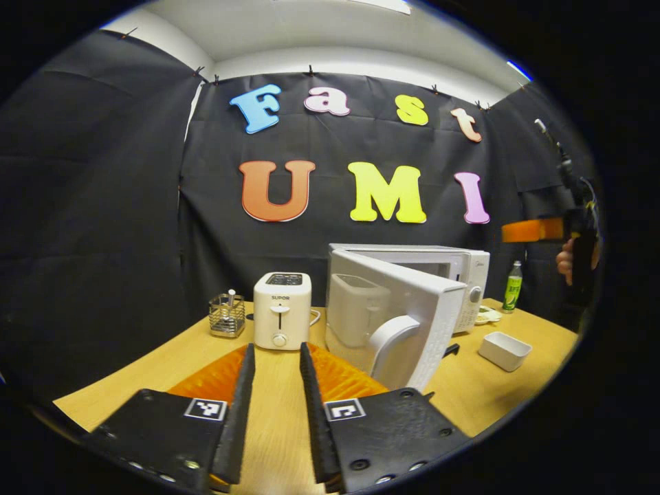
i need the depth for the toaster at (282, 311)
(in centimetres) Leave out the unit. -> 40.9
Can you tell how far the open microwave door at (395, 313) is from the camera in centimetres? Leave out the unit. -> 18.7
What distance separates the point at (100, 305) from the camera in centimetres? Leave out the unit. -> 38.7
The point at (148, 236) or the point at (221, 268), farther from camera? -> point at (221, 268)
